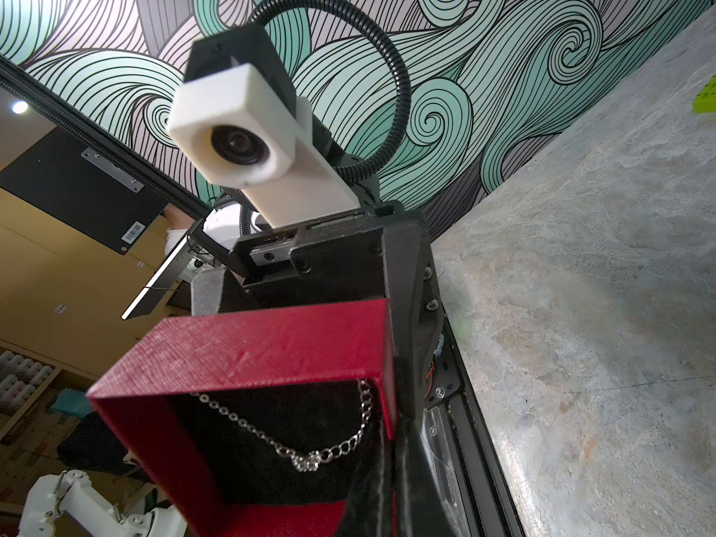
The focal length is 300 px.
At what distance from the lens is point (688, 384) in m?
0.26

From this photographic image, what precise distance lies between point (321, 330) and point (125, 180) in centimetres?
86.1

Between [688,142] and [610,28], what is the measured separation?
0.30 metres

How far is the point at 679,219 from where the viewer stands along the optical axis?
1.094 ft

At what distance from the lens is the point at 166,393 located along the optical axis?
8.4 centimetres

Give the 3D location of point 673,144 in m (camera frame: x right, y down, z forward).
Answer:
(0.460, -0.169, 0.389)

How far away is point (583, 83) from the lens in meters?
0.57

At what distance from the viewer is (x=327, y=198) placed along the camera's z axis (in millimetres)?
158

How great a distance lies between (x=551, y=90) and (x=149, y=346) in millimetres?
764

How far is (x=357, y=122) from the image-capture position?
0.61 metres

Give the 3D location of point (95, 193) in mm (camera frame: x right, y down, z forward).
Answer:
(-566, -154, 724)

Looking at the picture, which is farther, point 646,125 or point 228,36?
point 646,125

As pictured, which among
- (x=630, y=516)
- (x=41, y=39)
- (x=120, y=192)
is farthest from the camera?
(x=120, y=192)

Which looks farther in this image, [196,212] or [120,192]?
[120,192]

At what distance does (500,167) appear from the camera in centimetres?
66.3

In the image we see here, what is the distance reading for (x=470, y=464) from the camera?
1.203ft

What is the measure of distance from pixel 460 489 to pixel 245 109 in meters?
0.43
